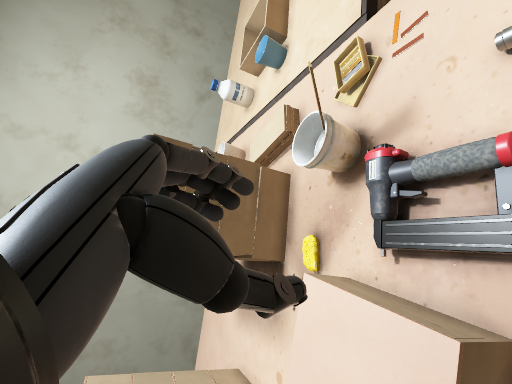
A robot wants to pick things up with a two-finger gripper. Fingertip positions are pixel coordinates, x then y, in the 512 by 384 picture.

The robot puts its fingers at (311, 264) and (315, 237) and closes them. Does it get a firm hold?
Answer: No

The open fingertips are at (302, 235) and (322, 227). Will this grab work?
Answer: No

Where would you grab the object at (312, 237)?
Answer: [[313, 234], [313, 274]]

